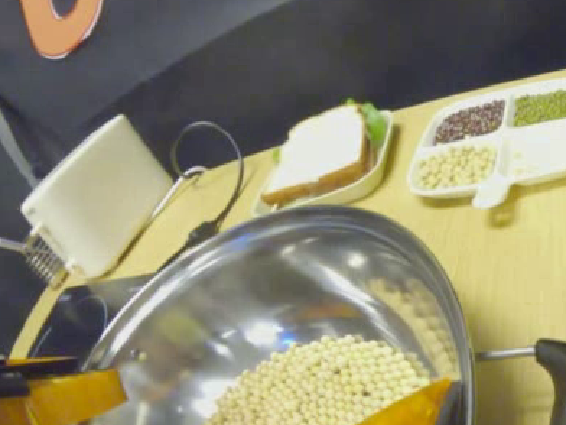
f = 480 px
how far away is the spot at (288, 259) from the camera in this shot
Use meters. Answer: Around 0.278 meters.
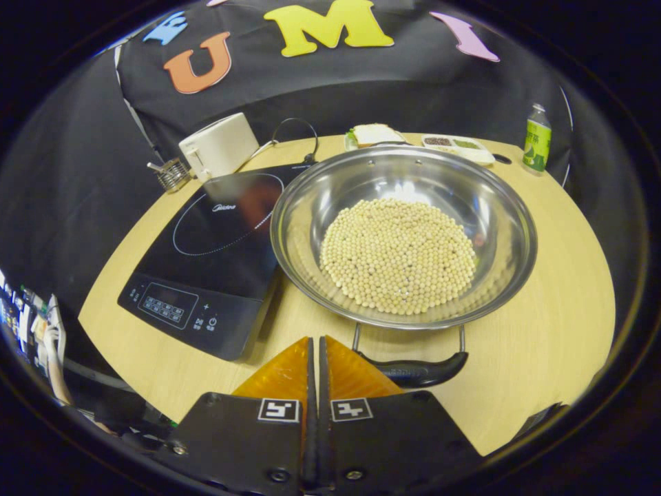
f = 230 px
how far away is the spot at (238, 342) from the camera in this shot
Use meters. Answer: Around 0.169 meters.
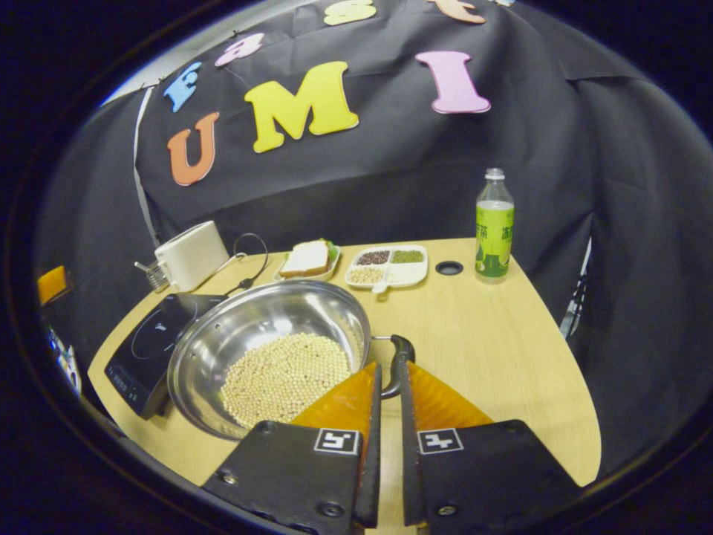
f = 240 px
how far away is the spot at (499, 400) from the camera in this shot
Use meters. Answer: Around 0.182 meters.
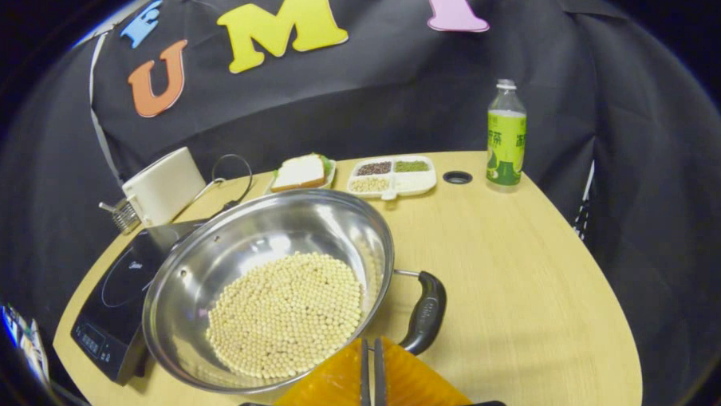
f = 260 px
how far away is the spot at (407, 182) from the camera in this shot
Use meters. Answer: Around 0.450 meters.
